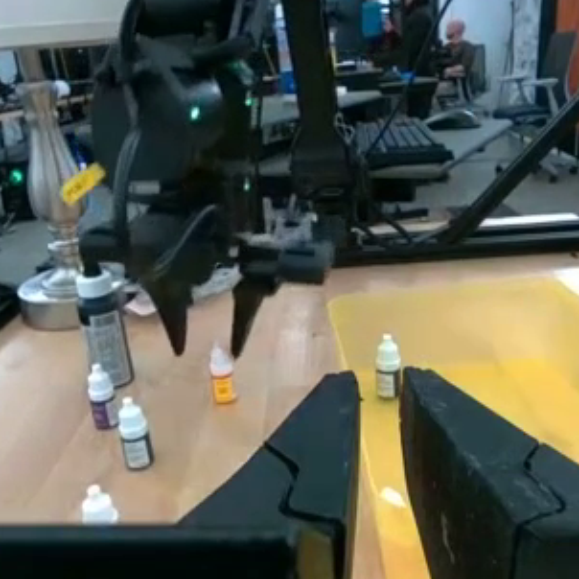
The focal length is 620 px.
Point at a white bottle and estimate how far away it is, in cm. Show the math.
Position in the image: (137, 440)
Edge pixels: (128, 397), (140, 469)
Span in the image = √((140 - 128)² + (469 - 397)²) = 73 px
True span ≈ 4.8 cm
Distance from the camera = focal length · true span / span in the image = 620 · 4.8 / 73 = 40.8 cm
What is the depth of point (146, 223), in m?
0.370
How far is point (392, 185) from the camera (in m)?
1.017
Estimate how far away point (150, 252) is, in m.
0.364
